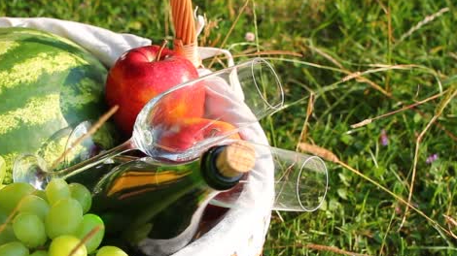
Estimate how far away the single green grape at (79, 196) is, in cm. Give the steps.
Edge pixels: (69, 183), (89, 210)
Real size ≈ 2.4 cm
Apparent size = sqrt((89 - 69)^2 + (210 - 183)^2) = 34 px
Focal length ≈ 1370 px
Depth = focal length * real size / apparent size = 1370 * 2.4 / 34 = 96.7 cm
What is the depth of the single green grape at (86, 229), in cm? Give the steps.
Edge pixels: (100, 217), (87, 253)
Real size ≈ 2.7 cm
Apparent size = sqrt((100 - 87)^2 + (253 - 217)^2) = 38 px
Depth = focal length * real size / apparent size = 1370 * 2.7 / 38 = 97.3 cm
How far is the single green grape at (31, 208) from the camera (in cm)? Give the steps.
Edge pixels: (19, 201), (49, 209)
Real size ≈ 2.2 cm
Apparent size = sqrt((49 - 19)^2 + (209 - 201)^2) = 31 px
Depth = focal length * real size / apparent size = 1370 * 2.2 / 31 = 97.2 cm
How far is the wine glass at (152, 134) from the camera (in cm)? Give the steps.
Edge pixels: (13, 182), (271, 65)
Real size ≈ 21.8 cm
Apparent size = sqrt((271 - 13)^2 + (182 - 65)^2) = 283 px
Depth = focal length * real size / apparent size = 1370 * 21.8 / 283 = 105.5 cm
